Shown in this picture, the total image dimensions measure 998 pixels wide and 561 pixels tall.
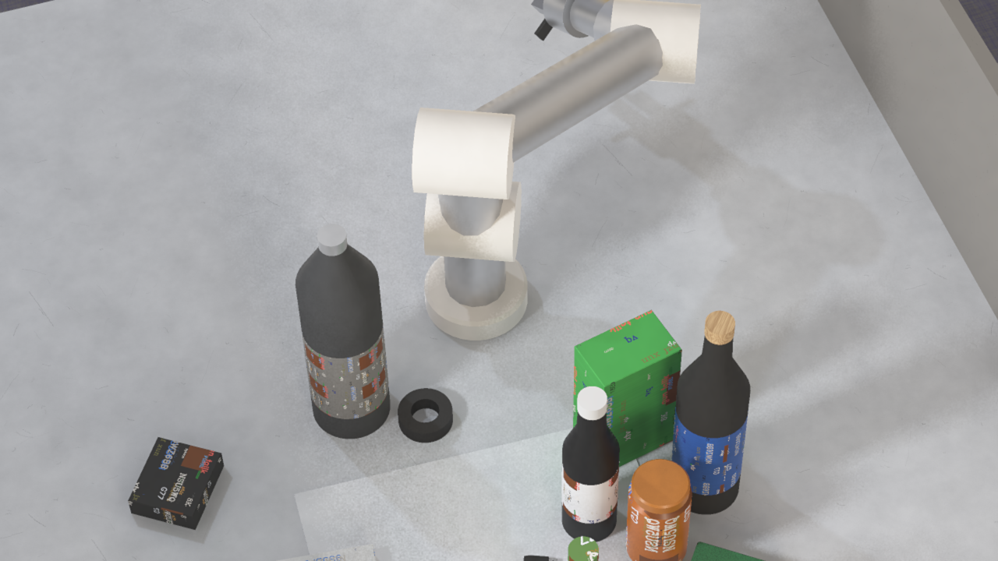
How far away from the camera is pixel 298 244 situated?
9.270ft

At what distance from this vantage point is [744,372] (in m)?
2.702

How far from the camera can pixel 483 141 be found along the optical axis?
2450 mm

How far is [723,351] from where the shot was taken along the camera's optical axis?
2386 millimetres

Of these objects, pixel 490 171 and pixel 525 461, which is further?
pixel 525 461

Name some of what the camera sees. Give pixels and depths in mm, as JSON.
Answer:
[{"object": "box", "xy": [176, 483], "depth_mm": 2590}]

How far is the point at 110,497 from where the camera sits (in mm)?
2613

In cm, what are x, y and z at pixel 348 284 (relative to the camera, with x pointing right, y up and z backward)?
(-15.5, -0.4, -246.0)

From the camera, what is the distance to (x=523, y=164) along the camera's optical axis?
2896 mm

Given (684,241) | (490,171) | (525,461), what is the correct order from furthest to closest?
(684,241), (525,461), (490,171)

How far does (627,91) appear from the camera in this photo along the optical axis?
2.643 metres

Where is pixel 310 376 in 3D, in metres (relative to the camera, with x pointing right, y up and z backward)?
(-0.206, -0.105, -2.596)

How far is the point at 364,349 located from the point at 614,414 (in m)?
0.275

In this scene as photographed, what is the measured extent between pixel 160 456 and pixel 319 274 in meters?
0.315

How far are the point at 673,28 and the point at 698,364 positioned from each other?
438 millimetres

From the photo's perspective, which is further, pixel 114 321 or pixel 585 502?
pixel 114 321

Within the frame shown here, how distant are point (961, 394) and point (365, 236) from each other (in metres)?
0.722

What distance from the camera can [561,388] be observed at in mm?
2692
